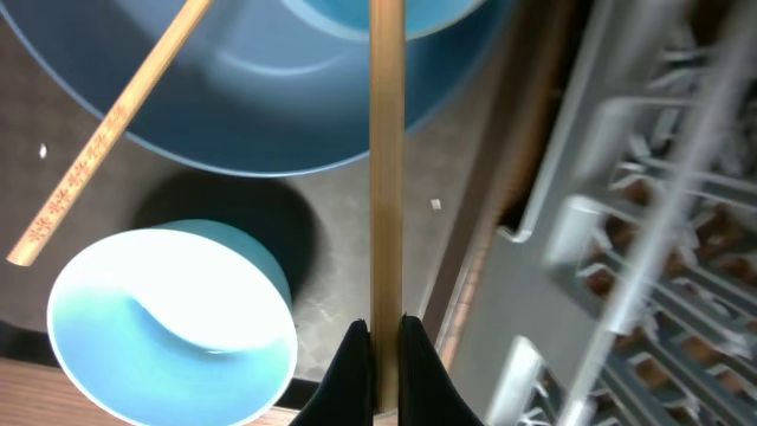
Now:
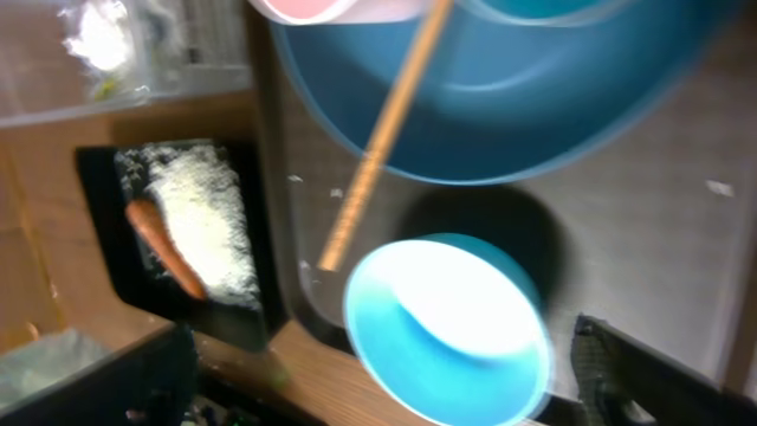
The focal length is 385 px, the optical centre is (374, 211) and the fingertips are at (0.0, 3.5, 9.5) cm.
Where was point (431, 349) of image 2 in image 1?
[167, 348]
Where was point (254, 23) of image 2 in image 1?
out of view
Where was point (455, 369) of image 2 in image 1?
[196, 367]
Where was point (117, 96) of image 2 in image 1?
out of view
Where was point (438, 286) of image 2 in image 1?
[183, 279]
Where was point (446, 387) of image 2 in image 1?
[183, 389]
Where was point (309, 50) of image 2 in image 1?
out of view
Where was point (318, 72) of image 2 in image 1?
out of view
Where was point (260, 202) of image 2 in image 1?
out of view
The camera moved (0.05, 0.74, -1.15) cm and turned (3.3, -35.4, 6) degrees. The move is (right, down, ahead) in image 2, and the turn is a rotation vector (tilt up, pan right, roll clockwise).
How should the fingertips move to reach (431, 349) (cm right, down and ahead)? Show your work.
Match in image 1: (167, 348)
Lens distortion: small, but there's too little parallax to triangulate reliably
Depth ~ 26.7 cm
Right of the camera = (x - centre x) * depth / focal length = (431 - 374) * 26.7 / 385 = 4.0 cm
Down from the camera = (y - centre y) * depth / focal length = (349 - 211) * 26.7 / 385 = 9.6 cm
Offset = (right, down, depth) - fingertips = (4.0, 9.6, 26.7) - (0.0, 3.5, 9.5) = (4.0, 6.1, 17.2) cm
Between the fingers? no
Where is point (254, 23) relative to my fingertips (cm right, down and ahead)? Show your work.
Match in image 1: out of view, so can't triangulate
Depth ~ 26.6 cm
Right of the camera ~ -8.4 cm
Down from the camera ~ -13.1 cm
Offset = (right, down, depth) - fingertips = (-8.4, -13.1, 26.6) - (0.0, 3.5, 9.5) = (-8.4, -16.6, 17.1) cm
Between the fingers? no
